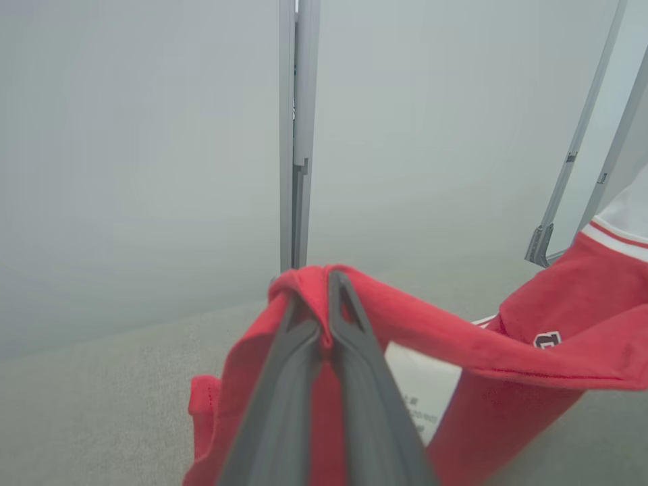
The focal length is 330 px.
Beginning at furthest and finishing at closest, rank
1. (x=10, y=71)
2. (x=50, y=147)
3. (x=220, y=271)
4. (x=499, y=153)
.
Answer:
(x=499, y=153) → (x=220, y=271) → (x=50, y=147) → (x=10, y=71)

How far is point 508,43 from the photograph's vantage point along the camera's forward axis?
824 millimetres

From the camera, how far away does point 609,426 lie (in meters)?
0.284

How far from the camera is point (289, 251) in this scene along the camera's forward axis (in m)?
0.795

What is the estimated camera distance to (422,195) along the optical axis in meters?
0.912

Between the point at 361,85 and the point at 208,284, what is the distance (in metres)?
0.531

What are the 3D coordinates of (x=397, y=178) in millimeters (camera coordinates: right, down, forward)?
(188, -163, 847)

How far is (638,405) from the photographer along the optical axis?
12.18 inches

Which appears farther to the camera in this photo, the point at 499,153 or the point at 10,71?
the point at 499,153

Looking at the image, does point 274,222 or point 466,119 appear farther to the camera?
point 466,119

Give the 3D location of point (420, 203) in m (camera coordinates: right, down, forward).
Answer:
(0.267, -0.109, 0.921)

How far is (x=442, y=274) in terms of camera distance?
1.720ft

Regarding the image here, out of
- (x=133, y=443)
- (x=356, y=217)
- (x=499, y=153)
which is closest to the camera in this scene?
(x=133, y=443)

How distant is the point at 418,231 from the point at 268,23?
0.637 meters

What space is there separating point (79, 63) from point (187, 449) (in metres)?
0.532

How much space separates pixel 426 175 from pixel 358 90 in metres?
0.309

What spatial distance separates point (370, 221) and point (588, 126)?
0.872 metres

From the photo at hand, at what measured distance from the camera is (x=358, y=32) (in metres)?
0.647

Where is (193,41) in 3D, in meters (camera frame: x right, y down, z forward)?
(-0.205, -0.317, 0.529)

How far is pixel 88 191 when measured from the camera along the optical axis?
21.30 inches

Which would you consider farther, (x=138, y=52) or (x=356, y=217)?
(x=356, y=217)

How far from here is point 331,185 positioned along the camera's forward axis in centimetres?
77.1
